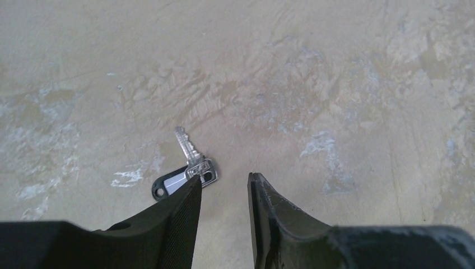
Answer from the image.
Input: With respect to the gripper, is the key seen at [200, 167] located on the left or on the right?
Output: My answer: left.
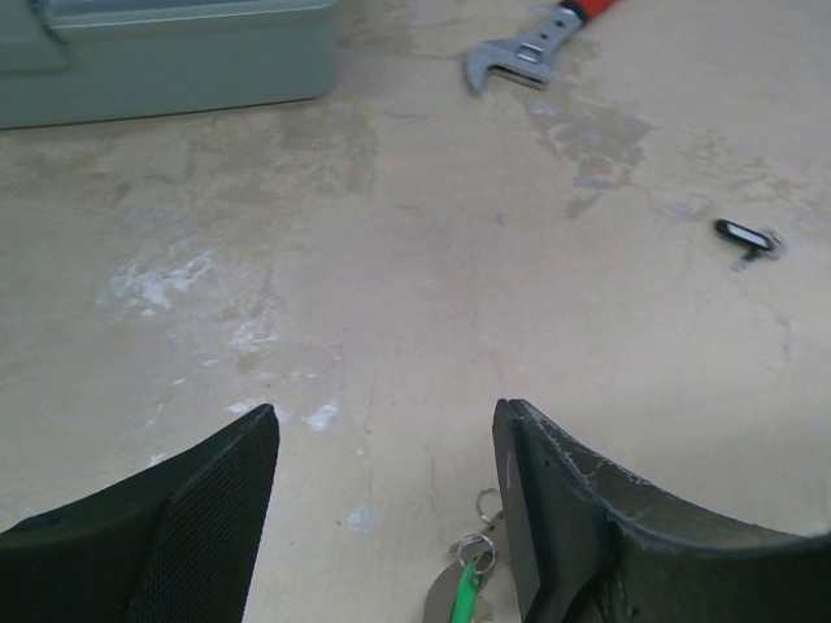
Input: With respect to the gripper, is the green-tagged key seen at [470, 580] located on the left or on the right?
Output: My answer: right.
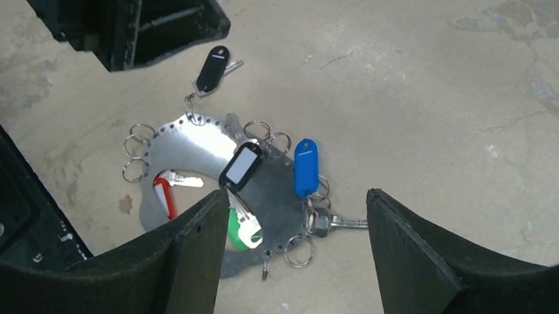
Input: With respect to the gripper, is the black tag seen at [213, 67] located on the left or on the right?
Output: My answer: left.
